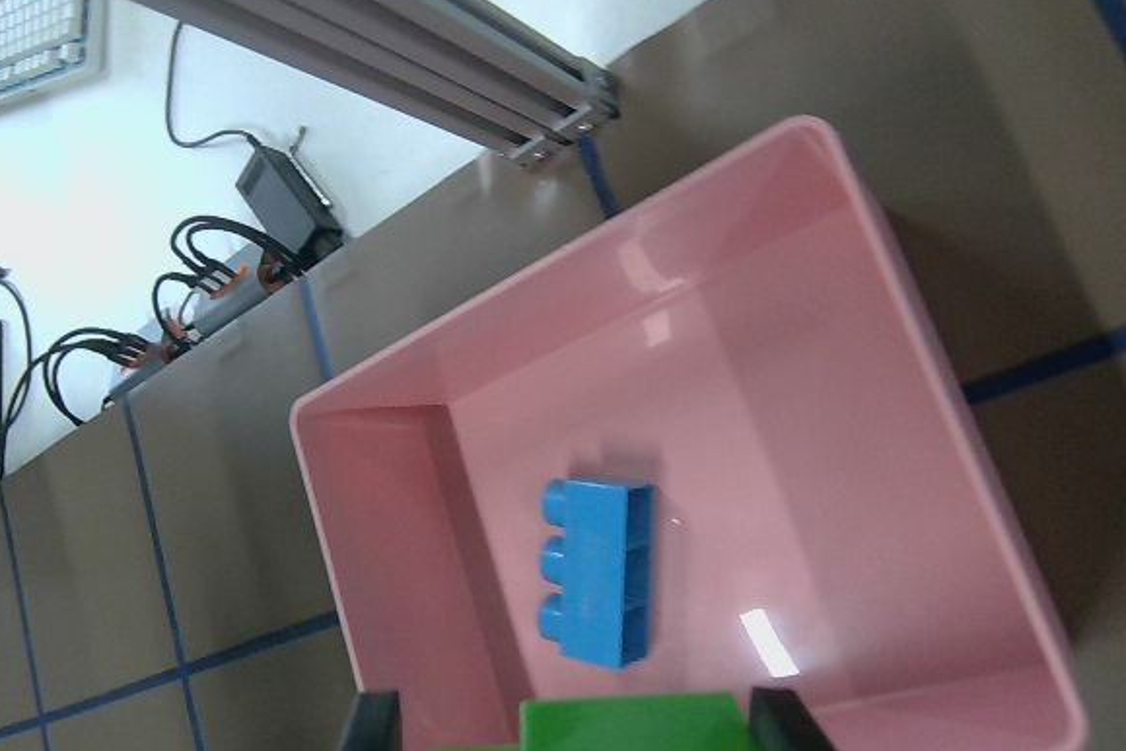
[INFO] grip width for the blue block: 0.06m
[INFO] longest side of the blue block: 0.09m
[INFO] distance from camera to the blue block: 0.47m
